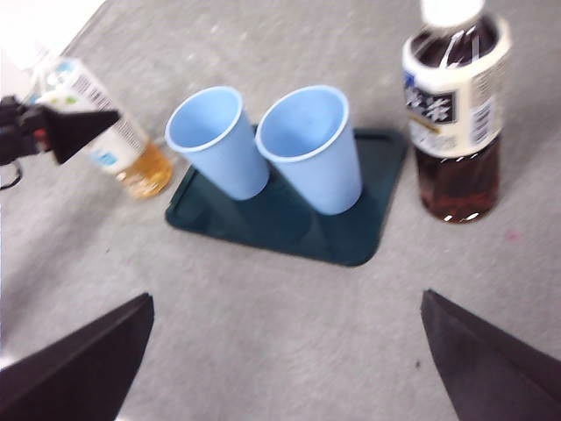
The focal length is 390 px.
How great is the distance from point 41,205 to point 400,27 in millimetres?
578

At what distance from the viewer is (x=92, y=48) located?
828 mm

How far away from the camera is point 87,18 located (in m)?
0.916

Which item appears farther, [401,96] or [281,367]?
[401,96]

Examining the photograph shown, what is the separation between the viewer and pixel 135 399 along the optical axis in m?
0.380

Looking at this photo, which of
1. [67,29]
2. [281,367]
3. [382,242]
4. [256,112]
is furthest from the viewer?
[67,29]

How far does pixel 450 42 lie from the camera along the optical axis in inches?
8.73

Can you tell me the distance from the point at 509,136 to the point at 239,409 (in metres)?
0.355

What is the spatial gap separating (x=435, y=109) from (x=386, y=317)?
17.9 cm

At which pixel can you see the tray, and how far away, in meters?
(351, 236), 0.384 meters

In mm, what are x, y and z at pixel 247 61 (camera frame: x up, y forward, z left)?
(225, 605, 61)

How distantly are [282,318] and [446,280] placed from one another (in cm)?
14.9

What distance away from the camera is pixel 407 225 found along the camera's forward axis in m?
0.375

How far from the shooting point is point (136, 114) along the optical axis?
642mm

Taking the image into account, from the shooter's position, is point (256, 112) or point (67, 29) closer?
point (256, 112)

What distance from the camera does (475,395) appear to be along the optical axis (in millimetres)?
94

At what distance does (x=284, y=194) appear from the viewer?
442 mm

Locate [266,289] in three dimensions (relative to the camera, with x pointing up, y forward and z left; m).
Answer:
(-0.080, 0.393, 0.021)
